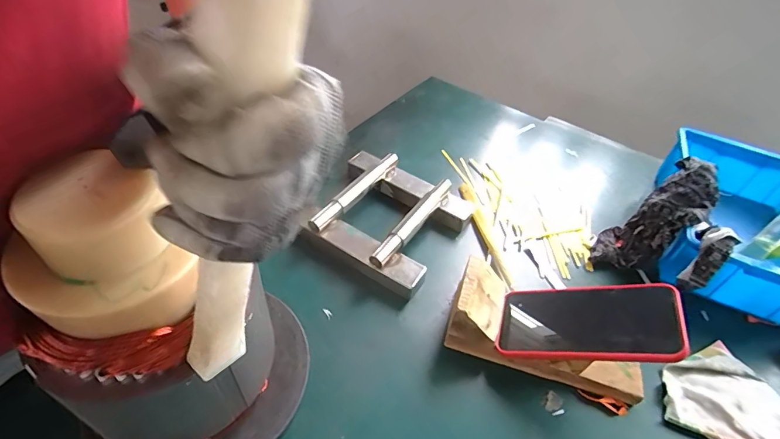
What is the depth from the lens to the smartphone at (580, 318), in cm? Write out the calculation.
Opposite edges: (500, 322), (686, 322)
True span parallel to the image plane ≈ 18.4 cm
Apparent span = 686 − 500 = 186 px
Focal length ≈ 430 px
Distance = focal length × true span / apparent span = 430 × 18.4 / 186 = 42.5 cm
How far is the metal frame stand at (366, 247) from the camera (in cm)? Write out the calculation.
Opposite edges: (349, 160), (461, 232)
True span parallel to the image plane ≈ 17.7 cm
Apparent span = √((461 − 349)² + (232 − 160)²) = 133 px
Distance = focal length × true span / apparent span = 430 × 17.7 / 133 = 57.2 cm
